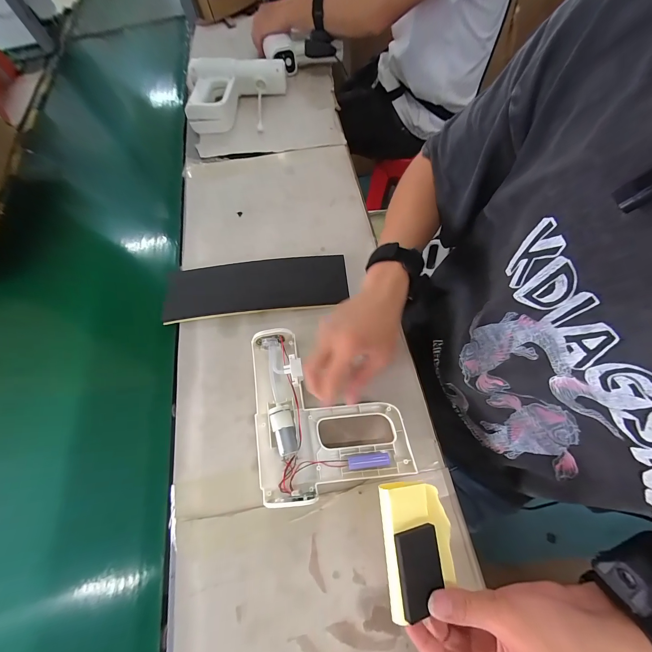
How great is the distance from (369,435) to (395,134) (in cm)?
89.6

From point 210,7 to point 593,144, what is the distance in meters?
1.131

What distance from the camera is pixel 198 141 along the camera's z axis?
64.2 centimetres

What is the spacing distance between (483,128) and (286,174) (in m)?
0.408

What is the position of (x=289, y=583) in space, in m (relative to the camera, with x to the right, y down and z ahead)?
(-0.041, 0.286, 0.319)

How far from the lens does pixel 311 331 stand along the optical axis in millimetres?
440

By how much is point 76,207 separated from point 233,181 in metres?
1.170

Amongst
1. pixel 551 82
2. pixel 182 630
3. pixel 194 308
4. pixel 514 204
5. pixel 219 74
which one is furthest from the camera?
pixel 219 74

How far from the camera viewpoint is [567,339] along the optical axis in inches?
9.19

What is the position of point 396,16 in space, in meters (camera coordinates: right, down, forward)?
(0.155, -0.685, 0.633)

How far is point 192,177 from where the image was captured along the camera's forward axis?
570 mm

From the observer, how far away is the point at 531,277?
0.245 meters

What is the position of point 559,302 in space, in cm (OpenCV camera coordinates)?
(18.9, -1.9, 23.1)

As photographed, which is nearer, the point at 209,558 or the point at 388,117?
the point at 209,558

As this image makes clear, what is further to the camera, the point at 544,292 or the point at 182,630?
the point at 182,630

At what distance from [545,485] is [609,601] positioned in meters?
0.120

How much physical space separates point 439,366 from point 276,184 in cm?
47.5

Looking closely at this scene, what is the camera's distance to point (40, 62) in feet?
2.663

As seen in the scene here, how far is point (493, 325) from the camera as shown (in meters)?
0.321

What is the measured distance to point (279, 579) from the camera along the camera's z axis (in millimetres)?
320

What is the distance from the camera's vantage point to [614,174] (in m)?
0.174

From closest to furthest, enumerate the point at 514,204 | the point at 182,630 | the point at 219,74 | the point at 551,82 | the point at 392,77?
1. the point at 551,82
2. the point at 514,204
3. the point at 182,630
4. the point at 219,74
5. the point at 392,77

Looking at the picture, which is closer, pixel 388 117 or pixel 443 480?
pixel 443 480
